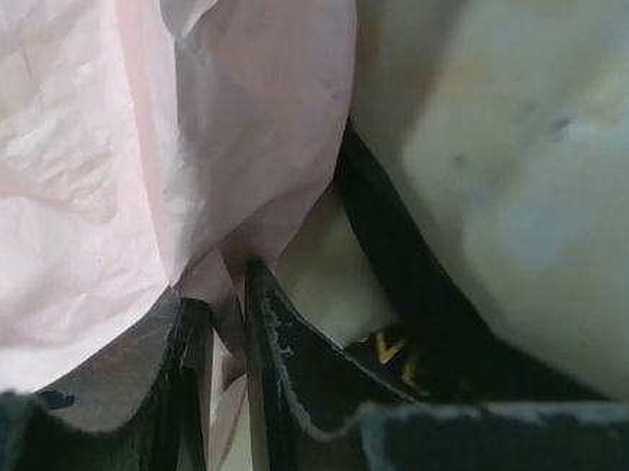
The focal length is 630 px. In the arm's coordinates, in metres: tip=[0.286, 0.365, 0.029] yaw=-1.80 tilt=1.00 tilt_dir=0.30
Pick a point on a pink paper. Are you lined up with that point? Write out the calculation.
Pink paper: at (64, 3)
Spot straight below the gripper: (257, 268)
Gap right in the picture ~ -0.056 m
Gap up in the picture ~ 0.071 m
Picture right, in the arm's axes = (cos(yaw), sin(yaw)) = (cos(-1.80), sin(-1.80)) = (-0.227, -0.974)
Picture up, in the arm's axes = (-sin(yaw), cos(yaw)) = (0.974, -0.227)
Move = gap right * picture right + gap up * picture up = -0.056 * (-0.227, -0.974) + 0.071 * (0.974, -0.227) = (0.082, 0.038) m
Goal = tip + move = (0.286, 0.365) + (0.082, 0.038) = (0.368, 0.403) m
Length of the move = sqrt(0.082**2 + 0.038**2) = 0.090 m
Lined up (within 0.02 m)? 0.090 >= 0.02, so no
